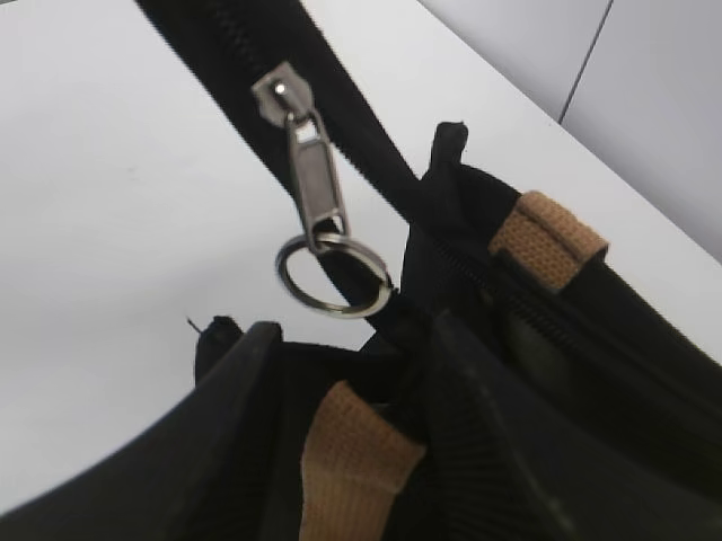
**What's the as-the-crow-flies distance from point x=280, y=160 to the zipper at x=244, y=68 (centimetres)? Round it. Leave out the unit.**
2

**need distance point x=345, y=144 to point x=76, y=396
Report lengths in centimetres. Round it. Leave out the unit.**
26

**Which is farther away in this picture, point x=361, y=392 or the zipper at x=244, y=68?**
point x=361, y=392

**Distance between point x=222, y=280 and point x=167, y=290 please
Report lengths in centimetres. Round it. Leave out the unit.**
3

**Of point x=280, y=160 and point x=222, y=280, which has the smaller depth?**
point x=280, y=160

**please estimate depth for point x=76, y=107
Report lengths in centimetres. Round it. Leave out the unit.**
42

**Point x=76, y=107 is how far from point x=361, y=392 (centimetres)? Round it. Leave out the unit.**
39

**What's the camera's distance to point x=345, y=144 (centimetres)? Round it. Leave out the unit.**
10

